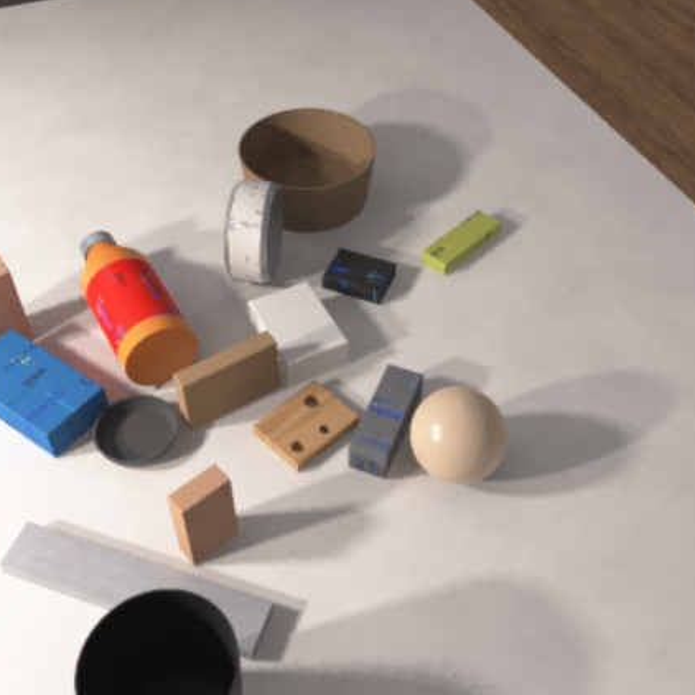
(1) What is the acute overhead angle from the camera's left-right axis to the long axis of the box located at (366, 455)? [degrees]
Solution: 68 deg
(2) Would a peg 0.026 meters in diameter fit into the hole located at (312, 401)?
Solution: No
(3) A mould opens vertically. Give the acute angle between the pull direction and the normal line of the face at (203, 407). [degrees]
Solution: 90 deg
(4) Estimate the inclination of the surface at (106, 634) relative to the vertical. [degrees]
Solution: 2 deg
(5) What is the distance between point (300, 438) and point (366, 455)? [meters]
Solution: 0.054 meters
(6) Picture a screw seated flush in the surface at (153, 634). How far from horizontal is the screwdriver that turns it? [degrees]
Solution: 5 deg
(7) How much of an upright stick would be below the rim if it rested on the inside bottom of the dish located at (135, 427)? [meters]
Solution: 0.011 meters
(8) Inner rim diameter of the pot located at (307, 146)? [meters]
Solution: 0.122 meters
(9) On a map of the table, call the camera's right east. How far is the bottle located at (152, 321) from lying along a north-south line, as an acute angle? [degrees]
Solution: 31 deg
